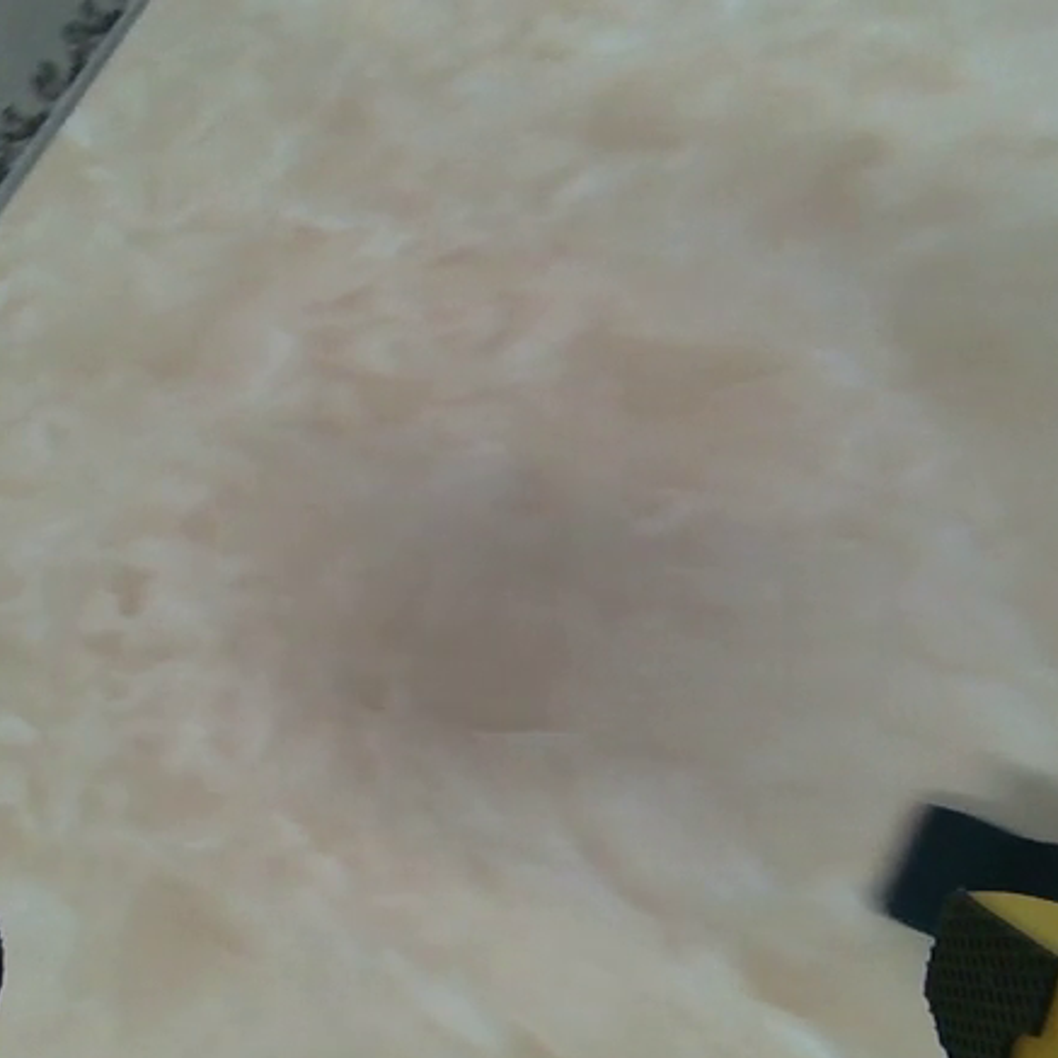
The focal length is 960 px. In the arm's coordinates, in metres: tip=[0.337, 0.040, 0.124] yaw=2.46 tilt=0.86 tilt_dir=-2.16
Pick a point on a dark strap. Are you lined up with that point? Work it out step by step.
Dark strap: at (959, 853)
Spot straight below the gripper: (518, 968)
Gap right in the picture: about 0.090 m
Gap up in the picture: about 0.022 m
Picture right, in the arm's axes = (cos(yaw), sin(yaw)) = (cos(2.46), sin(2.46)) = (-0.777, 0.630)
Picture up, in the arm's axes = (-sin(yaw), cos(yaw)) = (-0.630, -0.777)
Move = gap right * picture right + gap up * picture up = 0.090 * (-0.777, 0.630) + 0.022 * (-0.630, -0.777) = (-0.084, 0.040) m
New position = tip + move = (0.337, 0.040) + (-0.084, 0.040) = (0.253, 0.080) m
Length of the move = sqrt((-0.084)^2 + 0.040^2) = 0.093 m
Lined up (within 0.02 m)? 0.093 >= 0.02, so no
